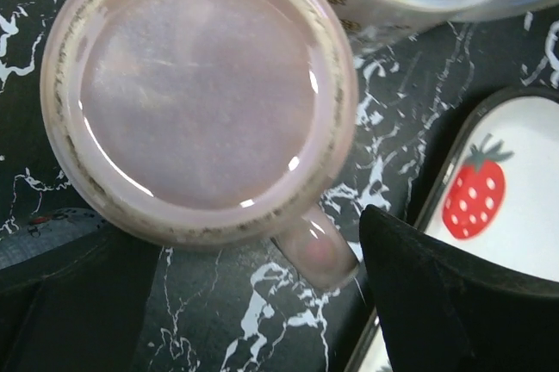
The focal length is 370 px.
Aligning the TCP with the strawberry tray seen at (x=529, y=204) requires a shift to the right.
